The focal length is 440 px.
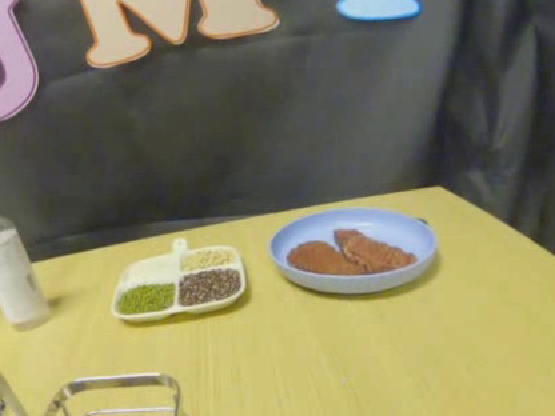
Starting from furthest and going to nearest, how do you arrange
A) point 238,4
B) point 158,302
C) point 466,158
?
point 466,158 > point 238,4 > point 158,302

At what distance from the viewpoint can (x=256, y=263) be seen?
531 mm

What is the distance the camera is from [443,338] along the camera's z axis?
1.175 feet

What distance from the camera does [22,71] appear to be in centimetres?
67.9

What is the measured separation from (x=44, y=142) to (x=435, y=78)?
73.4 centimetres

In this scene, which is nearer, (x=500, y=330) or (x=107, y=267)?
(x=500, y=330)

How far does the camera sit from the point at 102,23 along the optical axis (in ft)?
2.22

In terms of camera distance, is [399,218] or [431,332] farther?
[399,218]

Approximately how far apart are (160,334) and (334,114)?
0.54 m

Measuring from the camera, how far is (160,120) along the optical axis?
2.431ft

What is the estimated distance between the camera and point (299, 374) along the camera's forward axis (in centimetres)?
33.2

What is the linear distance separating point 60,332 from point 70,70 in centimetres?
54.3

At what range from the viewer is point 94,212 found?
2.538ft

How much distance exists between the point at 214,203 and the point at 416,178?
15.23 inches

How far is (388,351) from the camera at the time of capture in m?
0.35

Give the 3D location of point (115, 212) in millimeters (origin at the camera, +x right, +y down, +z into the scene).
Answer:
(-299, 5, 779)

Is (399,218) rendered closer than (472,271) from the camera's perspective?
No

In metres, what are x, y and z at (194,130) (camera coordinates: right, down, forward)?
(-0.137, -0.159, 0.753)

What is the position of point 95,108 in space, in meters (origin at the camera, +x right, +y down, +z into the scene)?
(-0.304, -0.216, 0.720)

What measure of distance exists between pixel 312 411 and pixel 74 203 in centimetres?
65.2

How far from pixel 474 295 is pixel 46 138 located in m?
0.73

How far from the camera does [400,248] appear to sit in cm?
49.7

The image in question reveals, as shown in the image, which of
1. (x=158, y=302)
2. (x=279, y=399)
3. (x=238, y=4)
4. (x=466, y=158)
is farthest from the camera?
(x=466, y=158)
